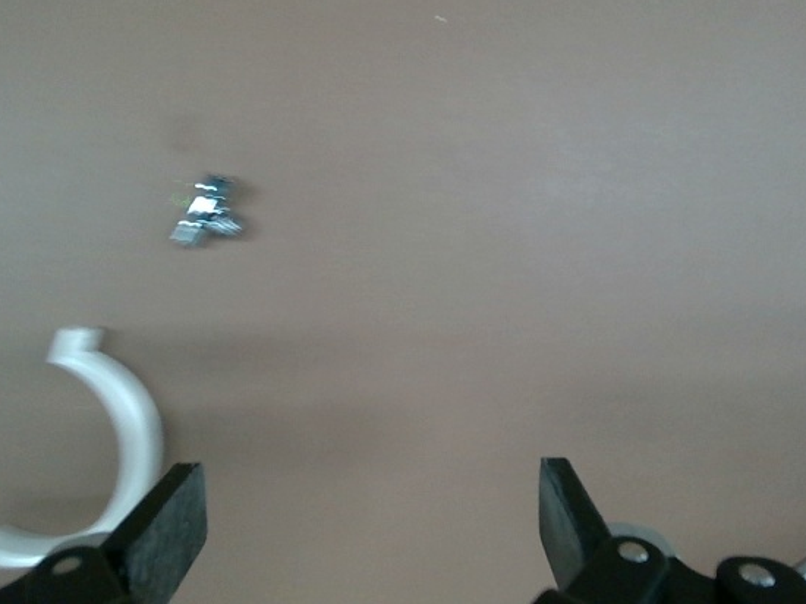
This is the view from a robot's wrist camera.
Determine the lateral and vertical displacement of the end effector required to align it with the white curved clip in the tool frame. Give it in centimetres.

left: 29.0 cm / down: 17.3 cm

